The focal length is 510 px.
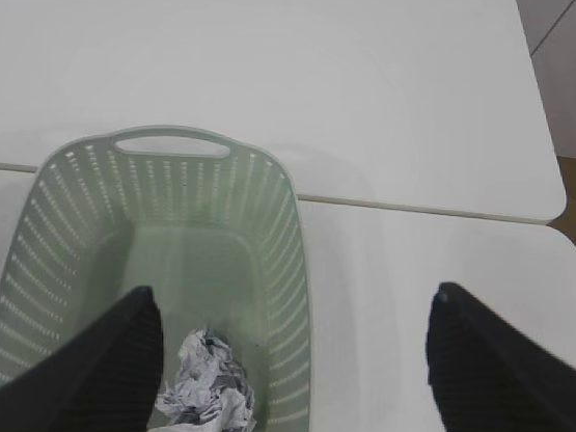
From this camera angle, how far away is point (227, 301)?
36.4cm

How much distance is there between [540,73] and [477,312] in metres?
1.191

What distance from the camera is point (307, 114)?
1.492 ft

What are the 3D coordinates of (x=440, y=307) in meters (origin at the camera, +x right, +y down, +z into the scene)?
(0.033, 0.020, 0.109)

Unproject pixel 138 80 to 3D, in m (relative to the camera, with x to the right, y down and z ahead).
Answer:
(-0.130, -0.118, 0.444)

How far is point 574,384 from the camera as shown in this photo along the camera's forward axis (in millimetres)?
77

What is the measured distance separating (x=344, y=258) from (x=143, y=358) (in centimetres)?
29.7

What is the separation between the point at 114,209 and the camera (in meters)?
0.361

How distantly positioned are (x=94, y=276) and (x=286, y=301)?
13.6cm

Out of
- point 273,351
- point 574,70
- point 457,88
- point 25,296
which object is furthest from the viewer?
point 574,70

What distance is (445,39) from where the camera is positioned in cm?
52.8

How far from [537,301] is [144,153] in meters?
0.316

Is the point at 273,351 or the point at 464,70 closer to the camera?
the point at 273,351

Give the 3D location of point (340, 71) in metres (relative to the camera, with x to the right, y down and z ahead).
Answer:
(0.051, -0.140, 0.485)

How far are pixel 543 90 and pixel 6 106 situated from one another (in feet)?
3.724

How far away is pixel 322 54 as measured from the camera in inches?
19.34

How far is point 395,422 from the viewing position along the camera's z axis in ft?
1.141

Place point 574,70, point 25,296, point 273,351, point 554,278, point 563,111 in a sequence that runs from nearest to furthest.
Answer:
point 25,296, point 273,351, point 554,278, point 574,70, point 563,111

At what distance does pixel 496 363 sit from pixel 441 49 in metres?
0.494

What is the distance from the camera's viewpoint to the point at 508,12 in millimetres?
566

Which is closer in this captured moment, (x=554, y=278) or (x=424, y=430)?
(x=424, y=430)

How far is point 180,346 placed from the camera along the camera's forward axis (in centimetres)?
34.6

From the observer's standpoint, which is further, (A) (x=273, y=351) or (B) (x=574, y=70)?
(B) (x=574, y=70)
